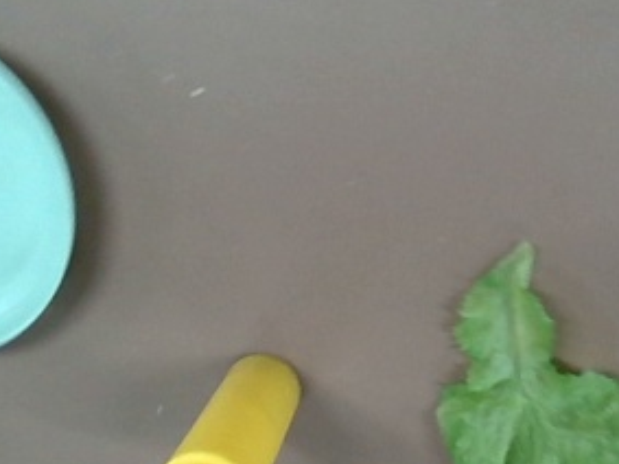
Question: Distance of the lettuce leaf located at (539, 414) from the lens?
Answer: 48.3 centimetres or so.

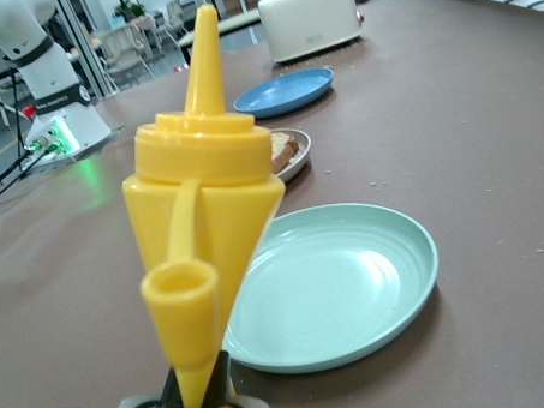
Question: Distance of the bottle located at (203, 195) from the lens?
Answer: 11.7 centimetres or so.

